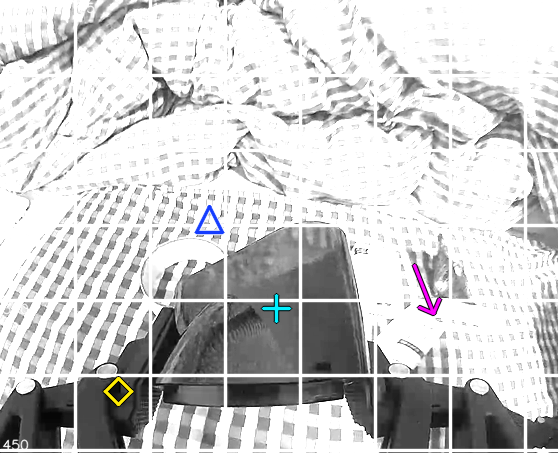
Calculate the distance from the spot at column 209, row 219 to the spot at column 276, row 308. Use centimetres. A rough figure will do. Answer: 28 cm or so.
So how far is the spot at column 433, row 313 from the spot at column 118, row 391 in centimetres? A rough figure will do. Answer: Looks like 29 cm.
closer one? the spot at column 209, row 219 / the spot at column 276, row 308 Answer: The spot at column 276, row 308 is the nearer one.
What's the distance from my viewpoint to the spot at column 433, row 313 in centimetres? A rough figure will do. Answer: Maybe 26 cm.
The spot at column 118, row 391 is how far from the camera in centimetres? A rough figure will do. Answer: Its depth is about 6 cm.
